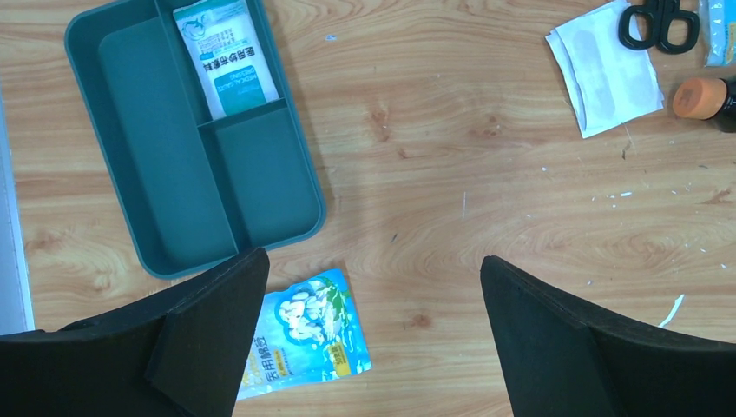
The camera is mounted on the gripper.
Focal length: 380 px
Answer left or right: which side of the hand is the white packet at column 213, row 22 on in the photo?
Left
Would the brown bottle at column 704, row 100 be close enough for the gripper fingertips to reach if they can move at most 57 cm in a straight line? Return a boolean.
True
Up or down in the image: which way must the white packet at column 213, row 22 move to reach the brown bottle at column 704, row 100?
Down
